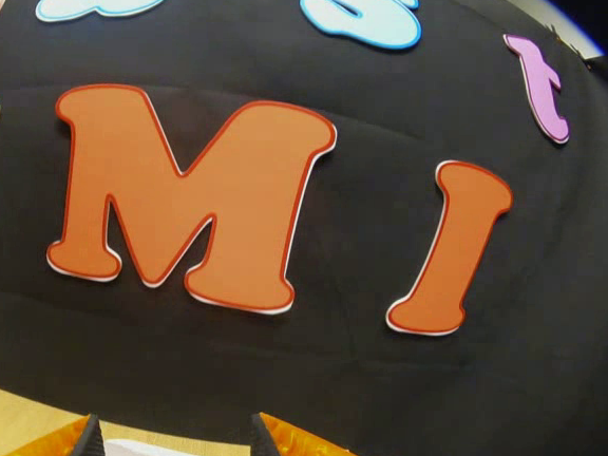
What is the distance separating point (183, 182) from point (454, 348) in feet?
1.71

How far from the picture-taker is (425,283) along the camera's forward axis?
47.1 cm

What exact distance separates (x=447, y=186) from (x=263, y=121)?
0.26 meters

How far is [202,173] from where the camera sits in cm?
37.7

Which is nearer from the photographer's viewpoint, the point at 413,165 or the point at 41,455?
the point at 41,455

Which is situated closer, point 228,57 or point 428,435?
point 228,57

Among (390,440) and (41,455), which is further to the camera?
(390,440)

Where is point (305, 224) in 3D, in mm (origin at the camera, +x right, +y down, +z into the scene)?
(2, -5, 418)

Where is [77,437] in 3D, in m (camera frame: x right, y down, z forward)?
(-0.079, 0.091, 0.083)

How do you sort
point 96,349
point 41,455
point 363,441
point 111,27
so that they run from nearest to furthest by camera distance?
point 41,455 → point 111,27 → point 96,349 → point 363,441

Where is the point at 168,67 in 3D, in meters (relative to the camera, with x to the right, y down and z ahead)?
(-0.143, -0.235, 0.355)

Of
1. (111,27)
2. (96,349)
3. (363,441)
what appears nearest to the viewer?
(111,27)

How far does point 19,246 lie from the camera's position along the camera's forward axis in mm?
360

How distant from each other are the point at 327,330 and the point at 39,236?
0.44m

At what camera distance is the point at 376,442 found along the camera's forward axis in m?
0.55

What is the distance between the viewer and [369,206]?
16.91 inches

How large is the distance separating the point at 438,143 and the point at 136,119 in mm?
392

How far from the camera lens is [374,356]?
0.49m

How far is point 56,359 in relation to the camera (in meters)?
0.41

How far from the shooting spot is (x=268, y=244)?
0.41 m

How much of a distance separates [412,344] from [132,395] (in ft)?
1.57

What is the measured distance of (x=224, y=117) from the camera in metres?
0.37

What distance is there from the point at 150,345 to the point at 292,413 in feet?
0.91
